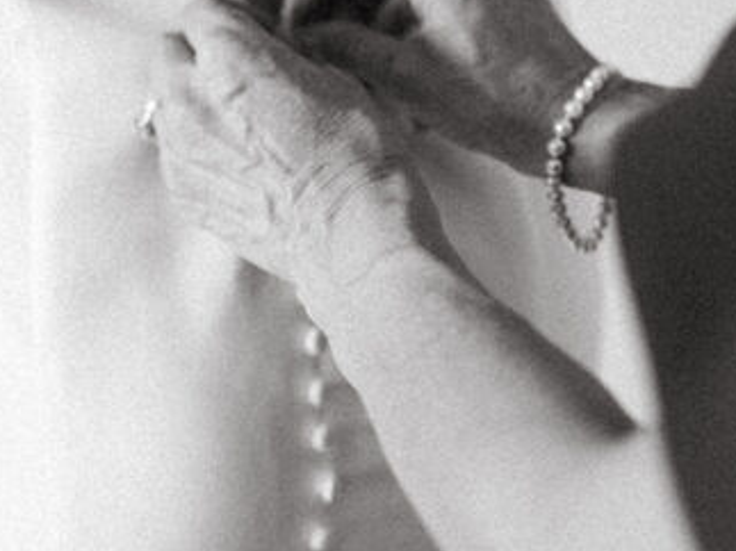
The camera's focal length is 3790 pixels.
### Please tell me the depth of the pearl bracelet seen at (x=561, y=160) as seen from the camera.
The depth is 1.35 meters.

### Give me a length estimate for the pearl bracelet seen at (x=561, y=160).
About 0.07 meters, I think.

